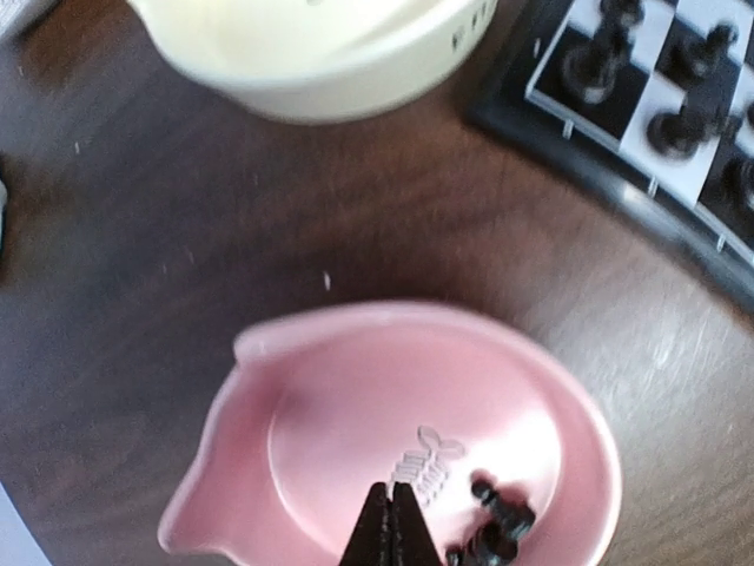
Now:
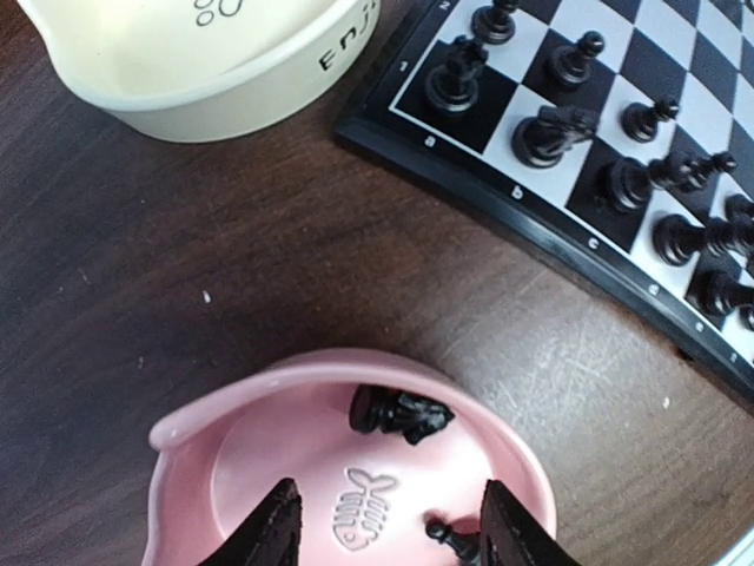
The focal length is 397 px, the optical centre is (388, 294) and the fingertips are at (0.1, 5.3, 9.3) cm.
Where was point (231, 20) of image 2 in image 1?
[343, 2]
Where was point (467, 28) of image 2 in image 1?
[595, 8]
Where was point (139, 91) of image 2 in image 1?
[248, 67]
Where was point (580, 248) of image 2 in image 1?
[707, 247]
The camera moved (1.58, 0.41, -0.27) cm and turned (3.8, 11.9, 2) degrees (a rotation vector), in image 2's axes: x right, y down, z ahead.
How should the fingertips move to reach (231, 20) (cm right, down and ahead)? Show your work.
Same point in image 1: (343, 2)
Lens distortion: too large to triangulate
Depth by eye ≈ 11.5 cm
Right of the camera ≈ -5.8 cm
Down from the camera ≈ -10.1 cm
Offset = (right, down, depth) − fingertips = (-5.8, -10.1, 11.5) − (0.1, 5.3, 9.3) = (-5.9, -15.4, 2.2) cm
Would the fingertips close on that exact spot? no
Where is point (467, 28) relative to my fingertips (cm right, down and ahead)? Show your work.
Same point in image 1: (595, 8)
Lens distortion: too large to triangulate
Depth by eye ≈ 11.5 cm
Right of the camera ≈ 2.7 cm
Down from the camera ≈ -9.2 cm
Offset = (right, down, depth) − fingertips = (2.7, -9.2, 11.5) − (0.1, 5.3, 9.3) = (2.6, -14.5, 2.2) cm
Would the fingertips close on that exact spot? no
